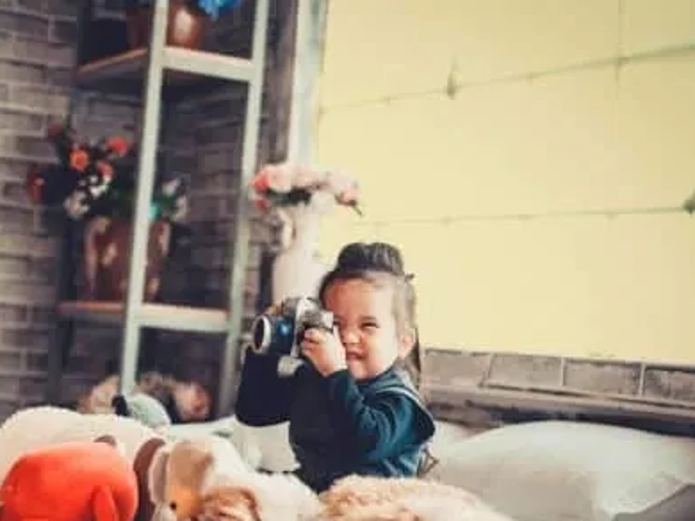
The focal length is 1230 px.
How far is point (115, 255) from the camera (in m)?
3.350
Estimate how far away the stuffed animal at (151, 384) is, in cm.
318.9
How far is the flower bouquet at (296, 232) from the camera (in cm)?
303.5
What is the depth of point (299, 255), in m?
3.041
